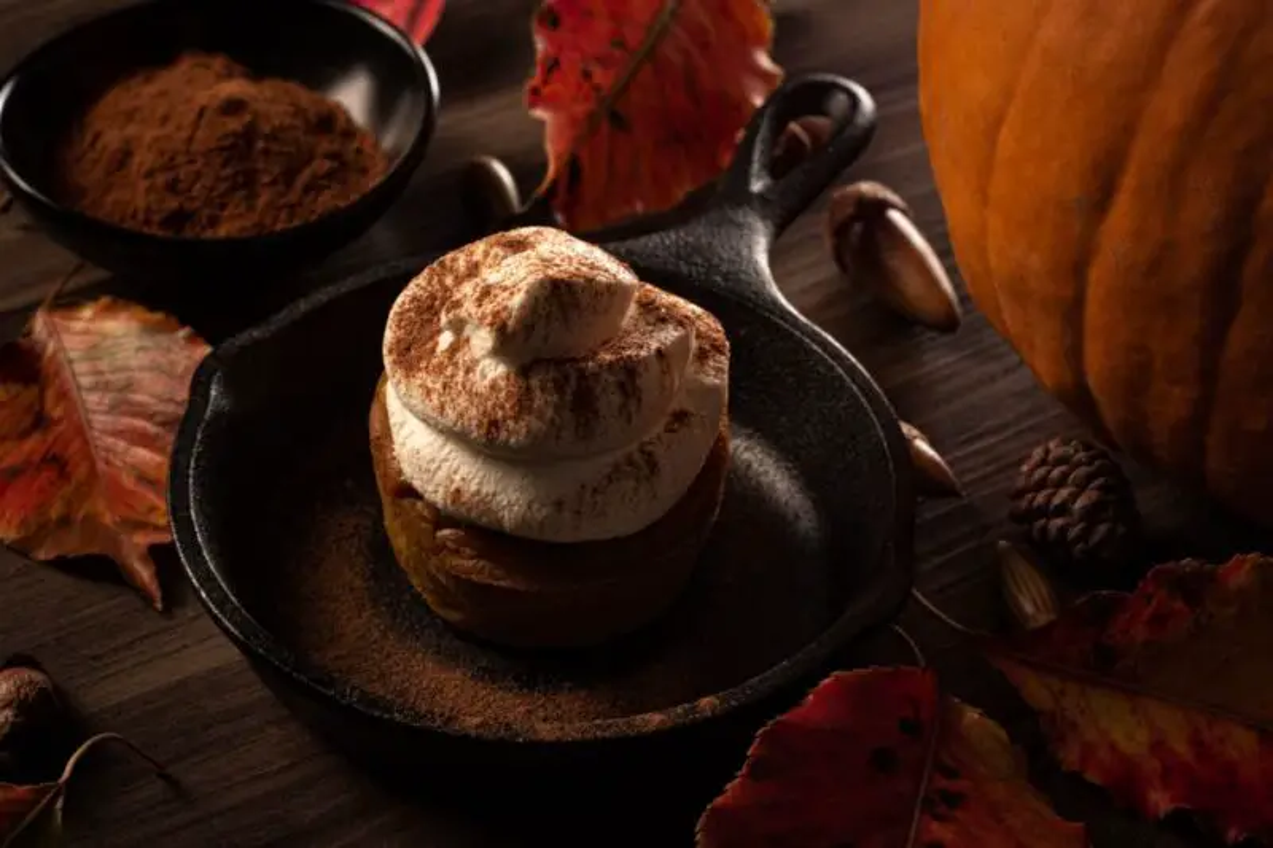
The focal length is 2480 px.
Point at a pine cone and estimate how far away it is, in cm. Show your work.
Pixel: (1078, 506)
Opposite edges: (1033, 452), (1127, 564)
Span in the image = √((1127 − 1033)² + (564 − 452)²) = 146 px
Real span ≈ 2.8 cm
Depth = focal length × real span ÷ span in the image = 2480 × 2.8 ÷ 146 = 47.6 cm
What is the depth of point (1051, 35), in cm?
43.9
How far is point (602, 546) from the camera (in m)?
0.436
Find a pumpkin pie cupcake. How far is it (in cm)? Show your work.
Pixel: (549, 438)
Opposite edges: (530, 228), (565, 645)
Span in the image = √((565 − 530)² + (645 − 228)²) = 418 px
Real span ≈ 7.3 cm
Depth = focal length × real span ÷ span in the image = 2480 × 7.3 ÷ 418 = 43.3 cm
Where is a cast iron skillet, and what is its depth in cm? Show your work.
Pixel: (646, 686)
Opposite edges: (201, 597), (895, 425)
Span in the image = √((895 − 201)² + (597 − 425)²) = 715 px
Real span ≈ 13.4 cm
Depth = focal length × real span ÷ span in the image = 2480 × 13.4 ÷ 715 = 46.5 cm
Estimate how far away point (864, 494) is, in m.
0.458
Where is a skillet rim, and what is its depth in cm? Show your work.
Pixel: (600, 729)
Opposite edges: (174, 525), (912, 570)
Span in the image = √((912 − 174)² + (570 − 525)²) = 739 px
Real span ≈ 12.4 cm
Depth = focal length × real span ÷ span in the image = 2480 × 12.4 ÷ 739 = 41.6 cm
